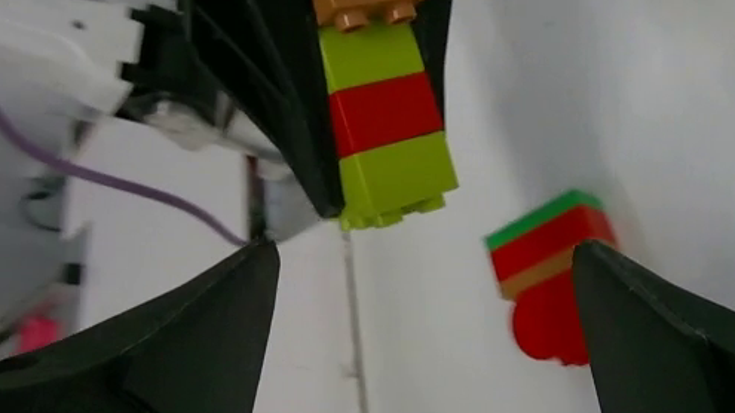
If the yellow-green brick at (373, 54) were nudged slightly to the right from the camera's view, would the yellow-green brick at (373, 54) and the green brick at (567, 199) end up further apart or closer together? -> closer together
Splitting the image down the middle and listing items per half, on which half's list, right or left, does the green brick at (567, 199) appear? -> right
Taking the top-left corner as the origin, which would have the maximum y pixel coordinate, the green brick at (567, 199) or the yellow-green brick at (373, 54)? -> the green brick
